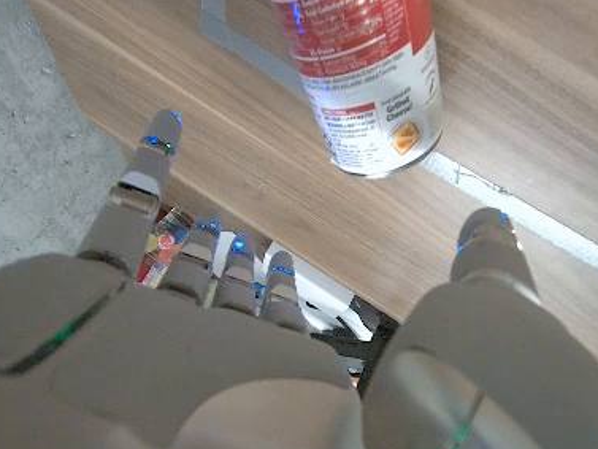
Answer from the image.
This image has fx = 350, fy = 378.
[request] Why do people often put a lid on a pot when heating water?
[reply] A lid traps heat and steam, so the water boils faster.
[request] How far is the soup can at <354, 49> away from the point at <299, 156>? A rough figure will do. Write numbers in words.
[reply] one hundred seventy-three millimetres
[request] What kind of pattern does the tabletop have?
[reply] Wood grain
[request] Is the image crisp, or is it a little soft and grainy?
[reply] A little soft and grainy
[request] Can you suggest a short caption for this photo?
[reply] Robot hand reaching toward a can
